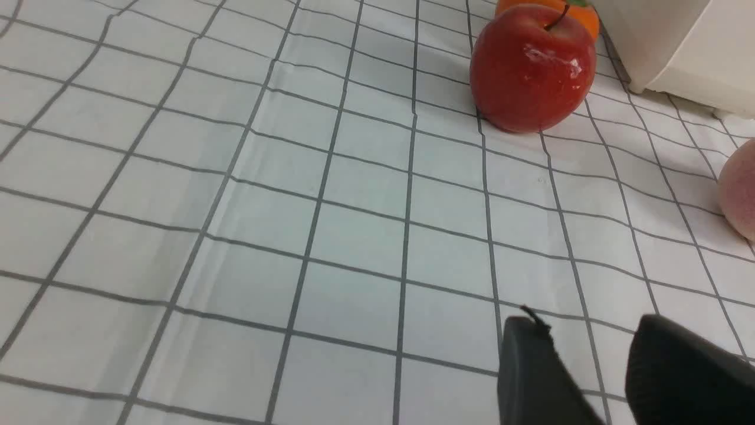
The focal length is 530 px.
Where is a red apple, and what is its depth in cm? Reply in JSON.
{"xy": [531, 65], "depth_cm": 31.1}
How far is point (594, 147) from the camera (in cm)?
38.8
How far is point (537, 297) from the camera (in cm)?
26.3
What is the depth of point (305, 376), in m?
0.196
